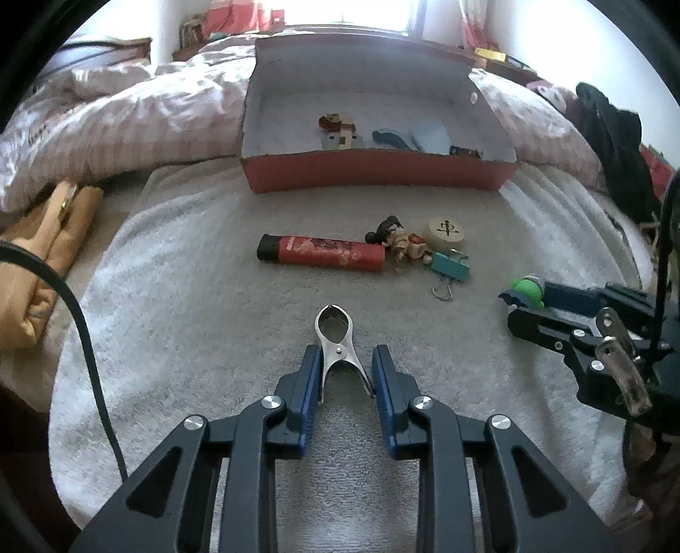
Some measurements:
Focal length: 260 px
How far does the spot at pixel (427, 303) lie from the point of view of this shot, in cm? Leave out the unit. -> 15.3
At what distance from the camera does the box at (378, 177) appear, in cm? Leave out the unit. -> 22.2
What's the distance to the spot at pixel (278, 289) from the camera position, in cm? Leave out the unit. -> 15.5
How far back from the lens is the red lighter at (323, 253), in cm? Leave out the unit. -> 16.0
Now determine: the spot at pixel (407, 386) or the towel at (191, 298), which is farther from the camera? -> towel at (191, 298)
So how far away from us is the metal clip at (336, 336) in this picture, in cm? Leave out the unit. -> 13.7
